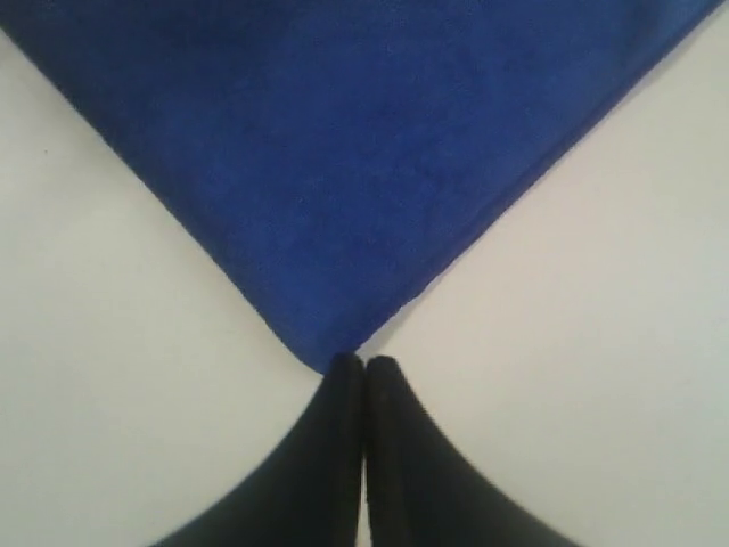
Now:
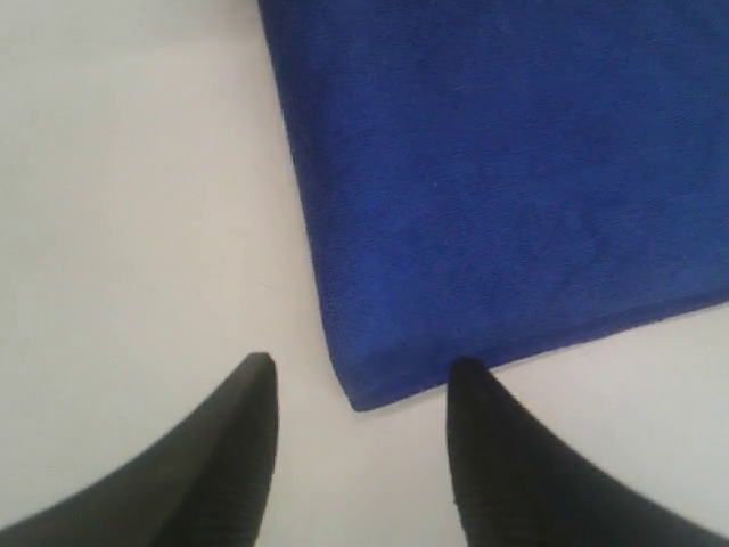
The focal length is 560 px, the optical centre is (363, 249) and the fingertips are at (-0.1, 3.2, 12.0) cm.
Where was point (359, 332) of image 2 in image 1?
[302, 324]
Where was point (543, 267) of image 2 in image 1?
[408, 212]
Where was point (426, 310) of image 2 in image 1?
[344, 286]
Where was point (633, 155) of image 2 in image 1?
[424, 106]
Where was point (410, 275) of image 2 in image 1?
[318, 268]
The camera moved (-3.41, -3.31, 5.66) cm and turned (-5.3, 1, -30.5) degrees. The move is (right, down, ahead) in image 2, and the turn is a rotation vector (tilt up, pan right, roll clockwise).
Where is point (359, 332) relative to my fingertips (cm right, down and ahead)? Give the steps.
Match in image 1: (302, 324)
Lens distortion: small
Without the rotation = (302, 324) rotated by (5.3, -1, 30.5) degrees = (277, 231)
Shift in y = 231 − 332 = -101 px
Pixels from centre = 231 − 249 = -18 px
Depth = (focal length × move down − pixels from centre × move ahead) ÷ shift = (560 × (-3.31) − (-18) × 5.66) ÷ (-101) = (-1853.6 − (-101.88)) ÷ (-101) = -1751.72 ÷ (-101) = 17.3 cm
Right of the camera = (x − centre x) × depth ÷ focal length = (359 − 363) × 17.3 ÷ 560 = -0.1 cm
Down from the camera = (y − centre y) × depth ÷ focal length = (332 − 249) × 17.3 ÷ 560 = 2.6 cm
Offset = (right, down, depth) − fingertips = (-0.1, 2.6, 17.3) − (-0.1, 3.2, 12.0) = (0.0, -0.6, 5.3) cm
Between the fingers? no
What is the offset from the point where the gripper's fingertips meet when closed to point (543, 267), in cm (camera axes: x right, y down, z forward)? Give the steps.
Match in image 1: (408, 212)
Lens distortion: small
Without the rotation = (408, 212) rotated by (5.3, -1, 30.5) degrees = (425, 188)
Shift in x = 425 − 543 = -118 px
Pixels from centre = 425 − 363 = 62 px
Depth = (focal length × move right − pixels from centre × move ahead) ÷ shift = (560 × (-3.41) − 62 × 5.66) ÷ (-118) = (-1909.6 − 350.92) ÷ (-118) = -2260.52 ÷ (-118) = 19.2 cm
Right of the camera = (x − centre x) × depth ÷ focal length = (543 − 363) × 19.2 ÷ 560 = 6.2 cm
Down from the camera = (y − centre y) × depth ÷ focal length = (267 − 249) × 19.2 ÷ 560 = 0.6 cm
Offset = (right, down, depth) − fingertips = (6.2, 0.6, 19.2) − (-0.1, 3.2, 12.0) = (6.3, -2.6, 7.2) cm
Between the fingers? no
